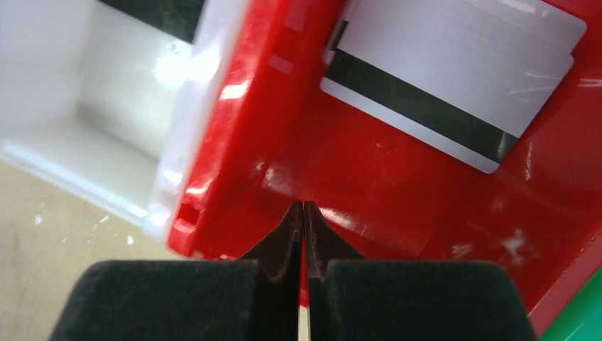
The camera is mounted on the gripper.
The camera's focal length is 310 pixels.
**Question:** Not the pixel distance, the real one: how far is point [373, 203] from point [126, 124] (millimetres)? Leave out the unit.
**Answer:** 151

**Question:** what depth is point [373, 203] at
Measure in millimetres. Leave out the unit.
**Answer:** 168

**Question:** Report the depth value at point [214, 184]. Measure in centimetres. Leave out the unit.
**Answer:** 9.6

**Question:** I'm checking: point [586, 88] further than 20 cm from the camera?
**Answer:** nope

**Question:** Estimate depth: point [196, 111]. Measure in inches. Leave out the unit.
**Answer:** 3.5

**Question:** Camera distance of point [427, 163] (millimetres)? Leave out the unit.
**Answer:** 157

